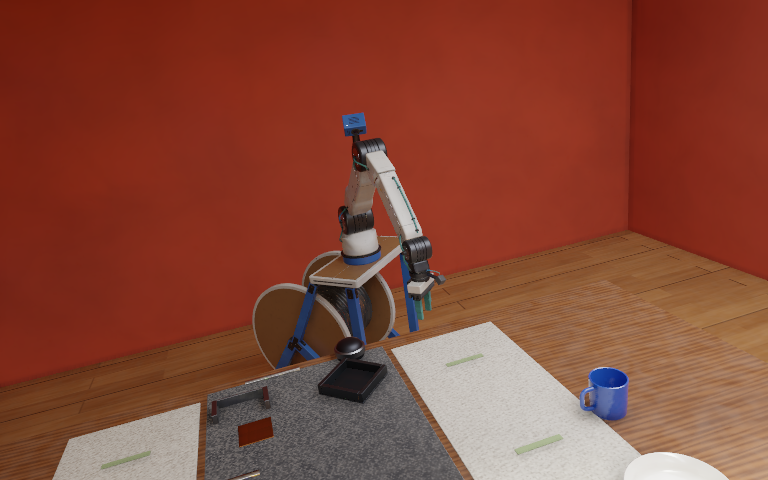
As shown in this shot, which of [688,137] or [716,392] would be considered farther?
[688,137]

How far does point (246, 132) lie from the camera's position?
337.5cm

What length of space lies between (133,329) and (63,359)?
1.528 ft

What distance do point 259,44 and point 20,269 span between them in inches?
79.25

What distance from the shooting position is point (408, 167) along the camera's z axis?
12.336 feet

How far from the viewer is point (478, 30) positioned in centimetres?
363.0

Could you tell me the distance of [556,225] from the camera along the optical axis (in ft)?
13.998

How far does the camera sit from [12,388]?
3.341m

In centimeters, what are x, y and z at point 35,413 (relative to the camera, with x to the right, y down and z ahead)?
(-201.2, 100.2, 303.3)

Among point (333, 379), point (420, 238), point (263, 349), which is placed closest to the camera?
point (333, 379)

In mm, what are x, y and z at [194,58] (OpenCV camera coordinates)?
(-1144, -1095, 3171)

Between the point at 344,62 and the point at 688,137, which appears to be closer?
the point at 344,62

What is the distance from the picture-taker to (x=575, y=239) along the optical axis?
171.66 inches

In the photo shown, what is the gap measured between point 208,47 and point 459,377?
2616 mm

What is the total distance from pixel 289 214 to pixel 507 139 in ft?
5.589

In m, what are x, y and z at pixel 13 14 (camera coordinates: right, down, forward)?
(-2.015, -1.226, 2.857)

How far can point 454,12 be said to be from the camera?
3.547m

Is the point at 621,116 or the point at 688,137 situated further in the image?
the point at 621,116

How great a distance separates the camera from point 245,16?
3.188m

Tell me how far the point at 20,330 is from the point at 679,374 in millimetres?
3632

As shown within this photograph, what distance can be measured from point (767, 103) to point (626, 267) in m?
1.327

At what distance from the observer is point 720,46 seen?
3.307 meters

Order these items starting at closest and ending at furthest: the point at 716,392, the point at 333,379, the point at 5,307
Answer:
the point at 716,392
the point at 333,379
the point at 5,307
